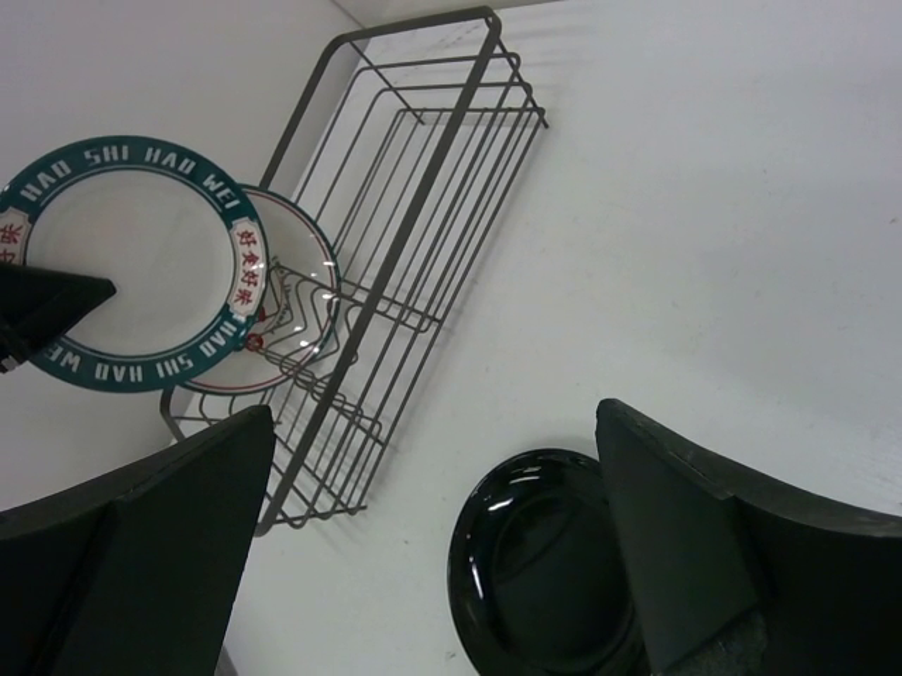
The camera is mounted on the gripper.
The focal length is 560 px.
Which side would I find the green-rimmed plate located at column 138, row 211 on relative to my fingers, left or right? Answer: left
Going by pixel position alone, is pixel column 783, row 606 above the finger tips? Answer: Nope.
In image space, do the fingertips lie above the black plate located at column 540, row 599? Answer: Yep.
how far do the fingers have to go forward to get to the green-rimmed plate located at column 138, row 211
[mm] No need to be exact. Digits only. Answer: 259
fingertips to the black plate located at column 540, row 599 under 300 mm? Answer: Yep.
